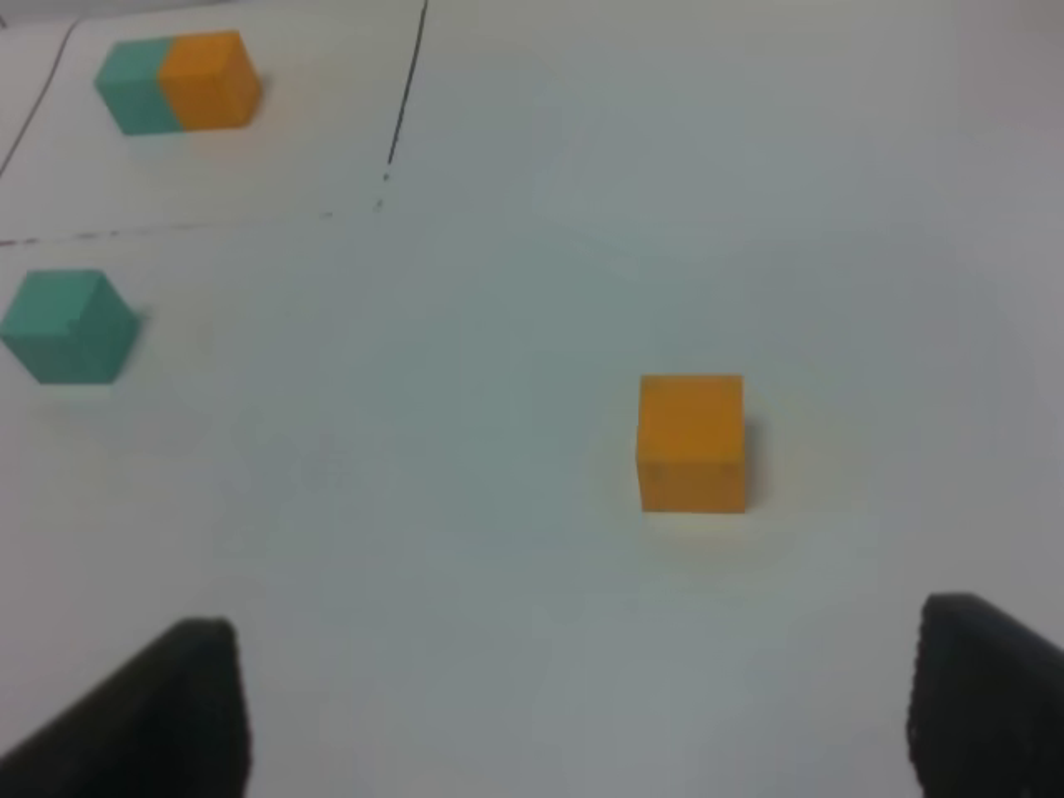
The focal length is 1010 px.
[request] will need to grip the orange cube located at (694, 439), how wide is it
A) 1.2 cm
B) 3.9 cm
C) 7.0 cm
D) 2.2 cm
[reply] B)
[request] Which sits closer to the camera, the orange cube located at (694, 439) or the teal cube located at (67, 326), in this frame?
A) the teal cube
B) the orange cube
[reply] B)
